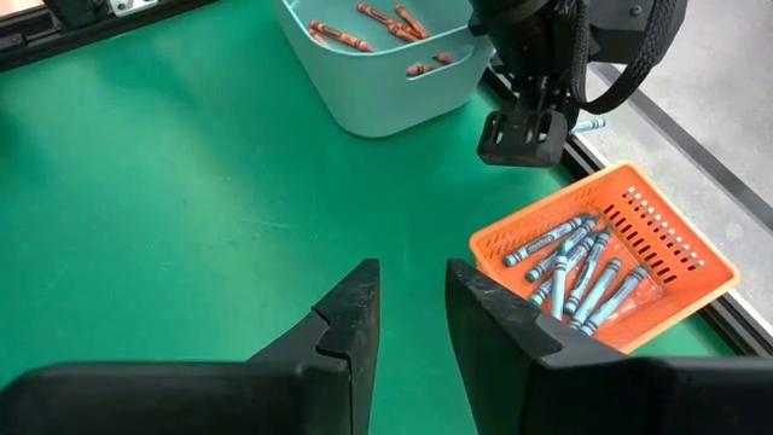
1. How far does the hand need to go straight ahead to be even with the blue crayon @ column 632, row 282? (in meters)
0.174
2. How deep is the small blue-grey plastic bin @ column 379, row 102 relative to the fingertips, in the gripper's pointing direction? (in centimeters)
23.9
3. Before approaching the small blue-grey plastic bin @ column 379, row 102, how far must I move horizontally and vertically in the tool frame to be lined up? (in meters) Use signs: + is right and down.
-0.013, -0.029
